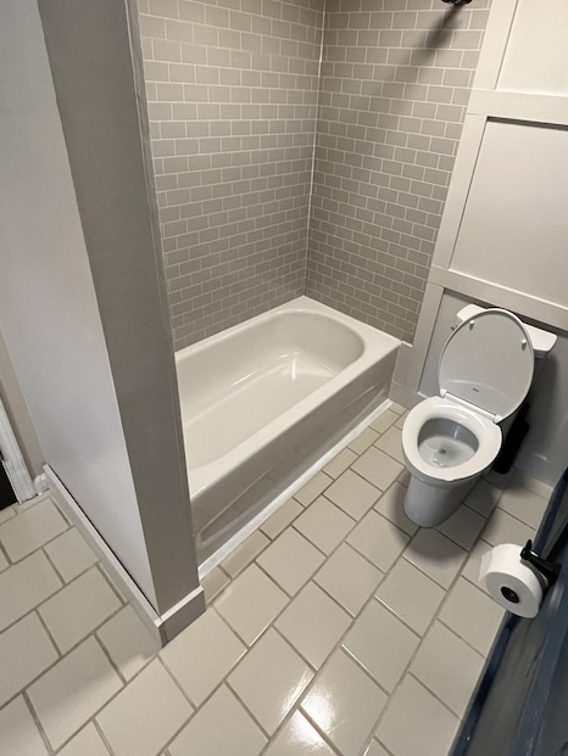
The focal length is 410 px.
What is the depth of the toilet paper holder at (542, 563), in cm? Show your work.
Edges: (524, 545), (557, 580)
Actual size ≈ 10.7 cm
Size in pixels = sqrt((557 - 524)^2 + (580 - 545)^2) = 48 px
Depth = focal length * actual size / size in pixels = 410 * 10.7 / 48 = 91.4 cm
